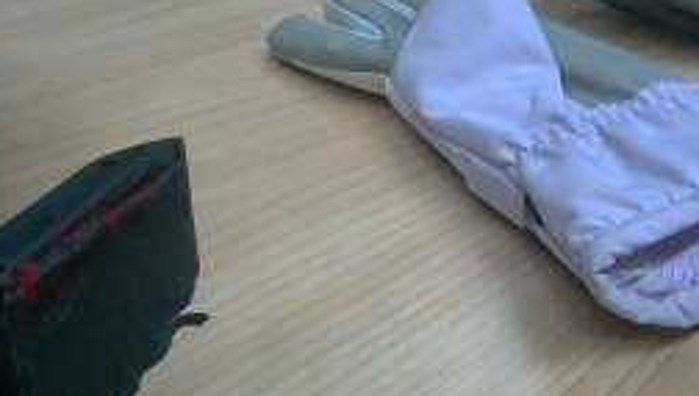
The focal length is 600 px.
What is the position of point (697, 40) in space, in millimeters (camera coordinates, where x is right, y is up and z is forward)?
(186, 84, 295)

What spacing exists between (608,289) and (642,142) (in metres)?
0.050

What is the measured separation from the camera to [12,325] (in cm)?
5.9

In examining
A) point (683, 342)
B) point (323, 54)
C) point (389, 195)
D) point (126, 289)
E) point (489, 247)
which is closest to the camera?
point (126, 289)

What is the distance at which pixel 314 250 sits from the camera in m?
0.195

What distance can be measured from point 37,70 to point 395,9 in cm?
18.2

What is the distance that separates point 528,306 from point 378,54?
0.438ft

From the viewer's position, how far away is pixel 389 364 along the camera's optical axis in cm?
15.9

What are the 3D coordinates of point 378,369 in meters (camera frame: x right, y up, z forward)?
(0.008, -0.044, 0.158)

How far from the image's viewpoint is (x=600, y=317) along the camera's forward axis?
163 mm

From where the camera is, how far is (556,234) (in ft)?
0.505

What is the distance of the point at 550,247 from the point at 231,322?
0.092 meters

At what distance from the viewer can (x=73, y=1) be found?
40.2 cm

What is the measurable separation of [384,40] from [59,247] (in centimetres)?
21.8

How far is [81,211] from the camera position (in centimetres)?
7.0

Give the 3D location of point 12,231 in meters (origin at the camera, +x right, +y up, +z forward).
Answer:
(-0.034, -0.003, 0.067)

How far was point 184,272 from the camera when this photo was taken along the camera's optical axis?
0.089 m

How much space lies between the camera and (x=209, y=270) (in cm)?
19.3

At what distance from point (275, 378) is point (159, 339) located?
80 mm

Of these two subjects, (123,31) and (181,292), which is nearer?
(181,292)

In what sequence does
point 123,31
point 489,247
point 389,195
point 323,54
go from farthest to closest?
point 123,31, point 323,54, point 389,195, point 489,247

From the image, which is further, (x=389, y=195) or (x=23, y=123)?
(x=23, y=123)

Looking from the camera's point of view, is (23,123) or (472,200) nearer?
(472,200)
